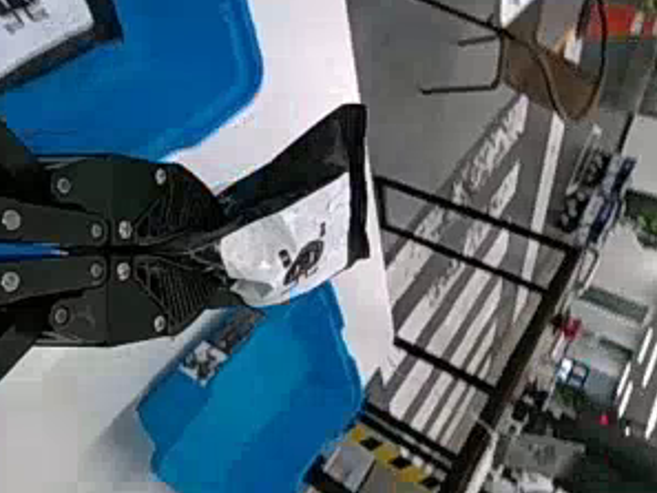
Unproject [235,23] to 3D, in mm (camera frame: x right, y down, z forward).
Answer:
(-57, -139, 303)

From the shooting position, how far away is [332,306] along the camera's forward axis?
540 mm

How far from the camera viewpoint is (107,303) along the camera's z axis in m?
0.145

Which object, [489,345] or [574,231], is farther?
[574,231]

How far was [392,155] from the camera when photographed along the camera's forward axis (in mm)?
2290

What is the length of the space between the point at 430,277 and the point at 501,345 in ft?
11.482

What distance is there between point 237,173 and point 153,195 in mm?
301

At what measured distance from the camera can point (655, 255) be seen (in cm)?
772.3

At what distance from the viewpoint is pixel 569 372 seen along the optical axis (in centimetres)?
809.8

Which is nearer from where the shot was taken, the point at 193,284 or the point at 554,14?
the point at 193,284

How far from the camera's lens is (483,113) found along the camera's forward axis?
3034 millimetres

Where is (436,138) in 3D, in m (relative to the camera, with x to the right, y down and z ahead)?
(0.600, -0.599, 2.605)

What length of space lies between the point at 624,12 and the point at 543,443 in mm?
4088

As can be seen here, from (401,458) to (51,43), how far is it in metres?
2.624

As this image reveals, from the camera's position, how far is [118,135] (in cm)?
29.7

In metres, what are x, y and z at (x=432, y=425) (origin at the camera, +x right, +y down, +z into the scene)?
(1.096, 1.887, 4.933)

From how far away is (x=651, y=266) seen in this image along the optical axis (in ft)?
25.423

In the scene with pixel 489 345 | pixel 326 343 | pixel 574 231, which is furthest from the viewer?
pixel 574 231

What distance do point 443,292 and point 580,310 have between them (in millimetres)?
5843

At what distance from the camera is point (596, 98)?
191.9 cm

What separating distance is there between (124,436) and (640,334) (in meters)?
9.192

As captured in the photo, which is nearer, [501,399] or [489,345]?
[501,399]

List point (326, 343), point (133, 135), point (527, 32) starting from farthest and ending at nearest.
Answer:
1. point (527, 32)
2. point (326, 343)
3. point (133, 135)
